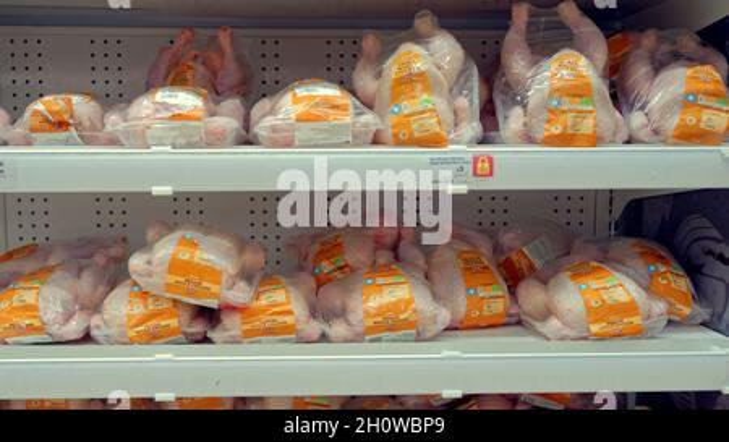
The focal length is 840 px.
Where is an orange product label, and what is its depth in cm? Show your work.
Pixel: (413, 104)
Endpoints: (404, 51), (422, 146)
Size in pixels = √((422 − 404)² + (146 − 51)²) = 97 px
True size ≈ 15.0 cm
Depth = focal length × true size / size in pixels = 840 × 15.0 / 97 = 129.9 cm
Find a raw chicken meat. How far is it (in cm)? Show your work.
Pixel: (590, 305)
Endpoints: (517, 297), (666, 310)
Size in pixels = √((666 − 517)² + (310 − 297)²) = 150 px
True size ≈ 24.0 cm
Depth = focal length × true size / size in pixels = 840 × 24.0 / 150 = 134.4 cm
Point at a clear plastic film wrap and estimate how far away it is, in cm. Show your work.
Pixel: (179, 120)
Endpoints: (106, 120), (245, 117)
Size in pixels = √((245 − 106)² + (120 − 117)²) = 139 px
True size ≈ 21.1 cm
Depth = focal length × true size / size in pixels = 840 × 21.1 / 139 = 127.5 cm
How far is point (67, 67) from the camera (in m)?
1.609
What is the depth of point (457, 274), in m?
1.441
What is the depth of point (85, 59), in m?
1.610
